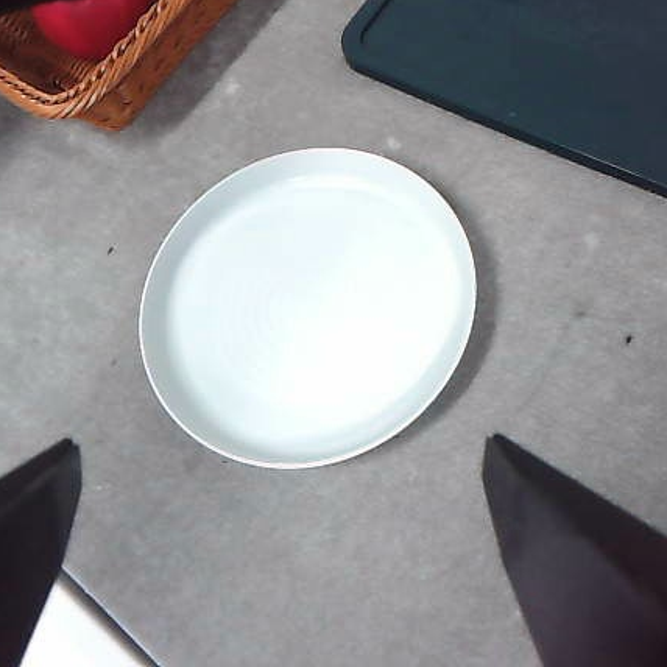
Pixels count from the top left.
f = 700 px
the plate at pixel (309, 307) forward offset from the jaw tips along the approach axis: 25 centimetres
the plate at pixel (309, 307) side relative to gripper (left/right): right
